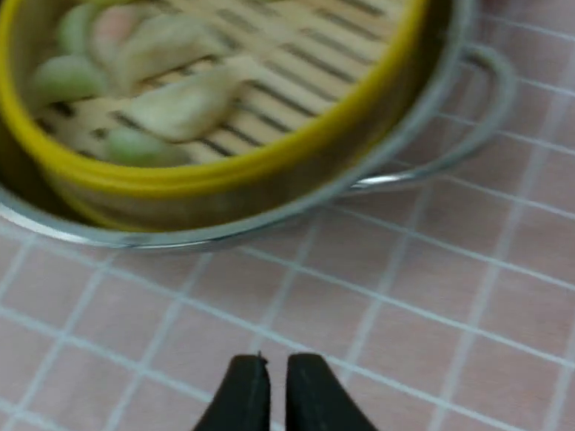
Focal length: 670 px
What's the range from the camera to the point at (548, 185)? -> 14.7in
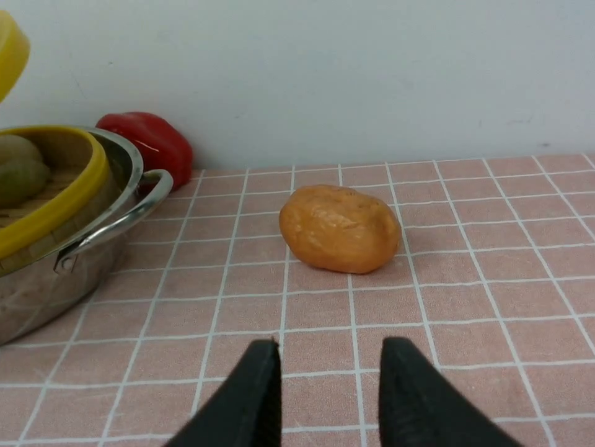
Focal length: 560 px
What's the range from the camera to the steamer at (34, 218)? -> 14.2in
